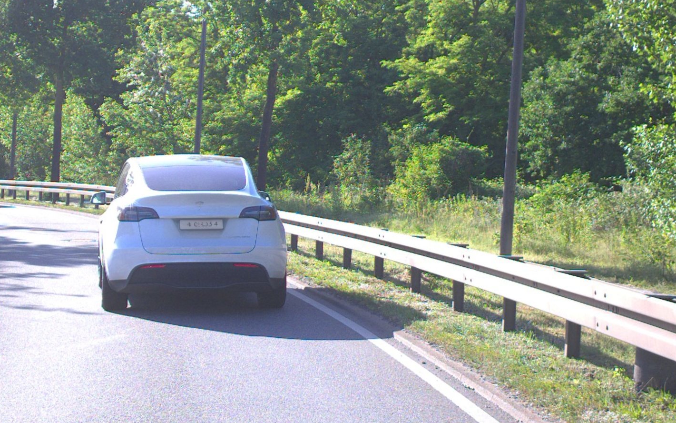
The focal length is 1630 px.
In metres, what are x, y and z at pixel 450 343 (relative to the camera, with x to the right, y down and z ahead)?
(0.90, 1.04, 13.06)

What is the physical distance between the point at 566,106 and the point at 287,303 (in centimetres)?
2982

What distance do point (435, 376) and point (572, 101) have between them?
34716 millimetres

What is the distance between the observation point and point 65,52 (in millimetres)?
53580

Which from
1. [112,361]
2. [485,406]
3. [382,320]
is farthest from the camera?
[382,320]

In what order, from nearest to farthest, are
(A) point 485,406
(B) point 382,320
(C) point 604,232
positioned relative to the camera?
(A) point 485,406
(B) point 382,320
(C) point 604,232

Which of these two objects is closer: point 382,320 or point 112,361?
point 112,361

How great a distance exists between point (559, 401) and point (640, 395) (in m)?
0.53

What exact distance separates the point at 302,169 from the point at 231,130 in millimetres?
3809

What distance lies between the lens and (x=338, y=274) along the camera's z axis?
20.4 metres

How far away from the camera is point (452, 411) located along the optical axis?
32.7 feet

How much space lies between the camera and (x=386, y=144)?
58627 mm

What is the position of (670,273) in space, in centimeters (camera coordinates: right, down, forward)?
(485, 90, 2393)

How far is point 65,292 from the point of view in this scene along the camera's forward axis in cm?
1920

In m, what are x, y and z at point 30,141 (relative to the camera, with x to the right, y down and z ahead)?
(-13.84, -3.11, 73.01)

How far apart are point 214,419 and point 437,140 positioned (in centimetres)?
4638

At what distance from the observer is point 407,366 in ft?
40.3

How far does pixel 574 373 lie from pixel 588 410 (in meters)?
1.62

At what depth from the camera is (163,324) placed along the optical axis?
15469mm

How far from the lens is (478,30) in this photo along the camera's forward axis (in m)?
56.4

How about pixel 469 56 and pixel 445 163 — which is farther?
pixel 469 56

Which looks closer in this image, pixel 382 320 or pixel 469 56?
pixel 382 320

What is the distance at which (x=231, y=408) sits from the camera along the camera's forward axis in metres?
10.2
